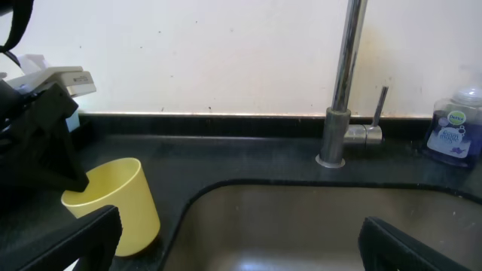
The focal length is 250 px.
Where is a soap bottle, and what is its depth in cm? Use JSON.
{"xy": [453, 144], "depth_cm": 39.4}
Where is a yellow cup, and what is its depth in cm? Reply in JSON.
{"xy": [128, 196], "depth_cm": 22.5}
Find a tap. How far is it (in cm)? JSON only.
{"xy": [342, 134], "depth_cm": 38.4}
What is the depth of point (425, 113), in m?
0.476
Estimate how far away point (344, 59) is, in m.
0.351
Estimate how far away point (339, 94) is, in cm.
37.0
